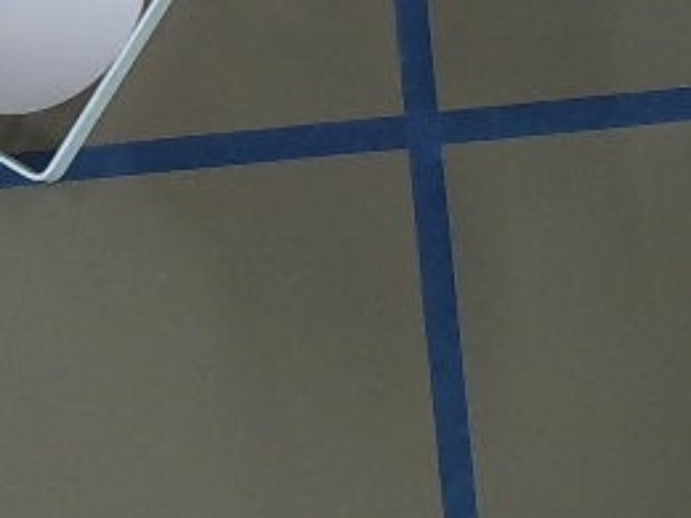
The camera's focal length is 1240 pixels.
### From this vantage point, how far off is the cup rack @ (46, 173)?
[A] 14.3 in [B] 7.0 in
A

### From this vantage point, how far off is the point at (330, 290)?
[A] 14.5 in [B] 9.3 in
A

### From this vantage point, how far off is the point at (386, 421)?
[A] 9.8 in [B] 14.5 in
B

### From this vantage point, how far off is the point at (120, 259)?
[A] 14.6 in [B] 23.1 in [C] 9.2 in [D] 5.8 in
A

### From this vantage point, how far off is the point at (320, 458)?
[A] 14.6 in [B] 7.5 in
A

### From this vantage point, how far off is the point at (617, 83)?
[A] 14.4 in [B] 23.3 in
A

